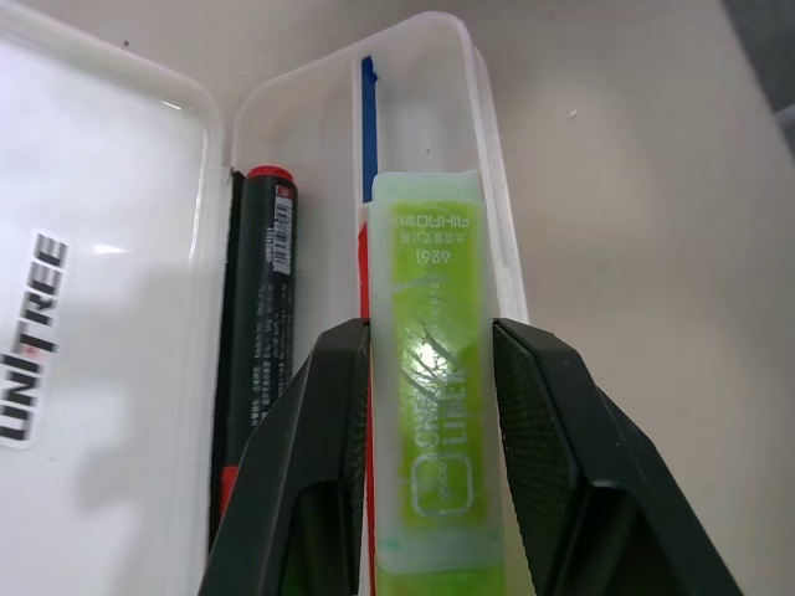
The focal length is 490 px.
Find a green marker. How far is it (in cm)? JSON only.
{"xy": [435, 419], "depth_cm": 9.0}
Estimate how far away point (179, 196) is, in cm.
17.7
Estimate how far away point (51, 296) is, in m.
0.135
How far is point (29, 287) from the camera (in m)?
0.131
